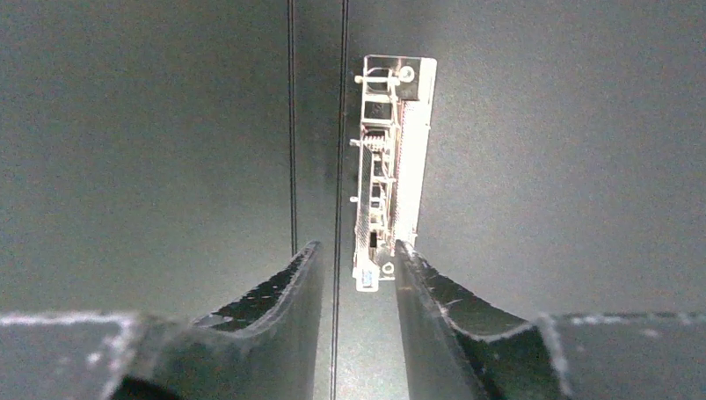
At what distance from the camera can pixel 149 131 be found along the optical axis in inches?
6.17

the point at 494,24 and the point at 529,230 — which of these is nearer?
the point at 494,24

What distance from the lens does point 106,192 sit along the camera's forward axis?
0.17 metres

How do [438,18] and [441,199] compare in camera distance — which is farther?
[441,199]

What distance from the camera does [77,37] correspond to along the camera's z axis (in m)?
0.14

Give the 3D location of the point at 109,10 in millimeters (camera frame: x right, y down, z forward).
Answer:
(-89, -69, 139)

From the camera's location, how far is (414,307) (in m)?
0.08

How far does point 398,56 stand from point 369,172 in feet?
0.16

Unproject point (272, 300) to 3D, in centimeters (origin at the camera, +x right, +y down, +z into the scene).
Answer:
(-1.8, 2.3, 8.5)

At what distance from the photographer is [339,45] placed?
0.15 metres

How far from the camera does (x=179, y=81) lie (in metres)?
0.15

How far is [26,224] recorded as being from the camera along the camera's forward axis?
17.0 centimetres

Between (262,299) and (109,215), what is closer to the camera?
(262,299)

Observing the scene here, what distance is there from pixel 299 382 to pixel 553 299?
167 millimetres

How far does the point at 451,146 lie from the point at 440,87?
2.6 centimetres

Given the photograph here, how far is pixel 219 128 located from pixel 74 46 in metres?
0.06

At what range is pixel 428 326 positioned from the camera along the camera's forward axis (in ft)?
0.22
